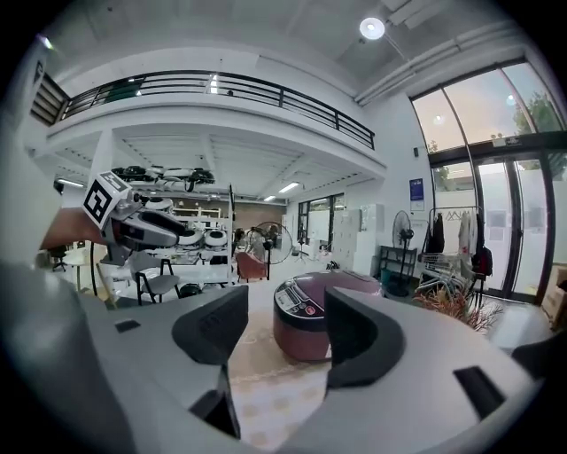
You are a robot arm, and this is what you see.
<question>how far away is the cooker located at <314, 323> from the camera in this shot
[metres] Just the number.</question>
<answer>0.243</answer>
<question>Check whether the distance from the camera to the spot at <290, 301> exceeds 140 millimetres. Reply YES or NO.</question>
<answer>YES</answer>
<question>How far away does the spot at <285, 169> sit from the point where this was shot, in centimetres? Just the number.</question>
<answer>352.4</answer>
